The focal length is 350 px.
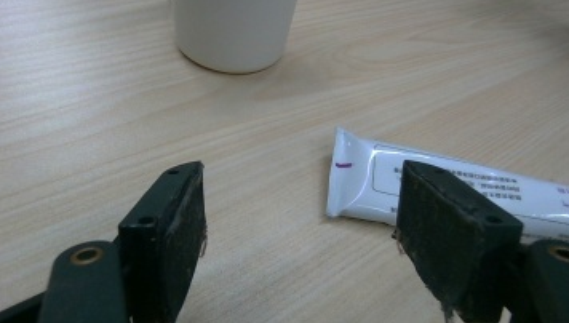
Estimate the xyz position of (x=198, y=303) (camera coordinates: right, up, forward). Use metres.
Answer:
(-0.029, -0.048, 0.116)

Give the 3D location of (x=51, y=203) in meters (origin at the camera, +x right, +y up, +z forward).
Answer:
(-0.088, -0.016, 0.129)

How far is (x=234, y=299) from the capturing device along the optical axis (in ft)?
0.392

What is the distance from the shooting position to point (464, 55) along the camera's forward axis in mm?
279

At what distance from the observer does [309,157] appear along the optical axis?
6.74 inches

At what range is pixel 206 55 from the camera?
0.193 metres

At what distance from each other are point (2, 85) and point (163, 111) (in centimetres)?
7.8

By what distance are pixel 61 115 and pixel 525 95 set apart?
29.6 cm

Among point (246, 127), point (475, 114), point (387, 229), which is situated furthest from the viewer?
point (475, 114)

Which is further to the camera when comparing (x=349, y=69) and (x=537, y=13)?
(x=537, y=13)

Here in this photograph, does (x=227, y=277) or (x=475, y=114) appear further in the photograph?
(x=475, y=114)

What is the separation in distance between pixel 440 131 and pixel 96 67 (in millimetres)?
197

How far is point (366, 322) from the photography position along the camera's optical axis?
4.87 inches

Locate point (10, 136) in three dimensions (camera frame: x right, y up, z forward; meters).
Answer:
(-0.118, 0.011, 0.144)

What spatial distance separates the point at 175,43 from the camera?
213 mm

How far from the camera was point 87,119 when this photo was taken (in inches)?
6.27

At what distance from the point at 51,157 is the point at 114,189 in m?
0.032

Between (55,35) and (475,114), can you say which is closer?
(55,35)

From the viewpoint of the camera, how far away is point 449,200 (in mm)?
79

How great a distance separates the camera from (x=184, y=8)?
0.592 feet

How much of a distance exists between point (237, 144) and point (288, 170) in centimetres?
2.8

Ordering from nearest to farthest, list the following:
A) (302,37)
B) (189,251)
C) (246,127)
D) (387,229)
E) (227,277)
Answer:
1. (189,251)
2. (227,277)
3. (387,229)
4. (246,127)
5. (302,37)
